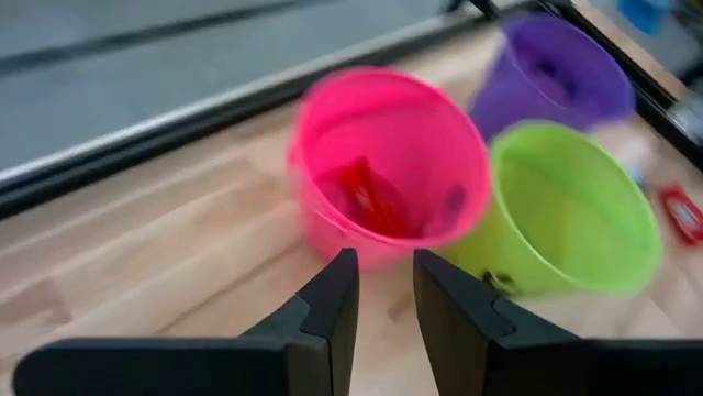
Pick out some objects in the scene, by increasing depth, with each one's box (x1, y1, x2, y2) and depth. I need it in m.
- pink plastic cup: [288, 67, 491, 270]; 0.319 m
- small red object: [339, 157, 408, 238]; 0.337 m
- lime green plastic cup: [447, 121, 662, 296]; 0.353 m
- purple plastic cup: [468, 15, 635, 142]; 0.431 m

